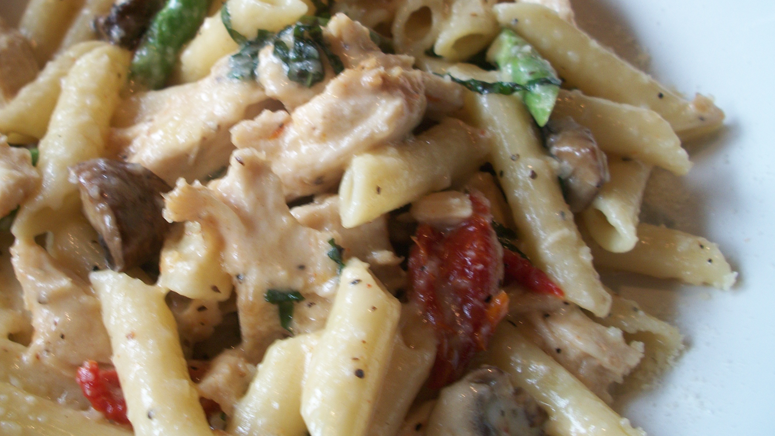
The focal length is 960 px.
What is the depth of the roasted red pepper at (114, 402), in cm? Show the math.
Endpoints: (75, 375), (224, 425)
True size: about 2.8 cm
Size in the image = sqrt((224 - 75)^2 + (425 - 375)^2) = 157 px
Depth = focal length * true size / size in the image = 960 * 2.8 / 157 = 17.1 cm
